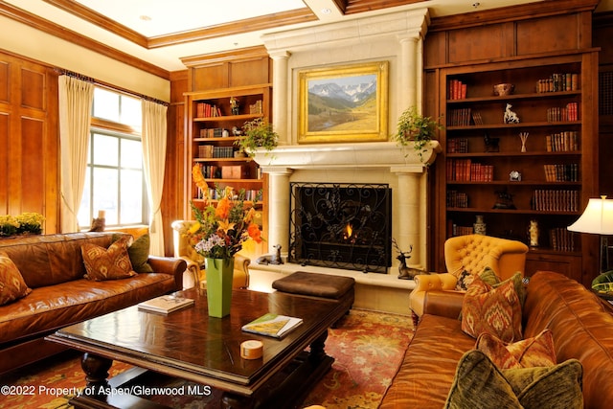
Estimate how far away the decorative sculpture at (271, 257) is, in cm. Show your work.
Edges: (255, 261), (283, 261)
Physical span ≈ 34.5 cm
Span in pixels = 283 - 255 = 28 px
Focal length ≈ 380 px
Depth = focal length × physical span / span in pixels = 380 × 34.5 / 28 = 468.2 cm
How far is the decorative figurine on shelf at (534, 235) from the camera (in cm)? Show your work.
Edges: (533, 219), (533, 247)
Physical span ≈ 29.7 cm
Span in pixels = 247 - 219 = 28 px
Depth = focal length × physical span / span in pixels = 380 × 29.7 / 28 = 403.1 cm
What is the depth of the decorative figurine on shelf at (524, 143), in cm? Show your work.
Edges: (524, 131), (524, 152)
Physical span ≈ 23.1 cm
Span in pixels = 152 - 131 = 21 px
Depth = focal length × physical span / span in pixels = 380 × 23.1 / 21 = 418.0 cm
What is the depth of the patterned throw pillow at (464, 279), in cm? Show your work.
Edges: (468, 271), (459, 290)
Physical span ≈ 16.8 cm
Span in pixels = √((468 - 459)² + (290 - 271)²) = 21 px
Depth = focal length × physical span / span in pixels = 380 × 16.8 / 21 = 304.0 cm
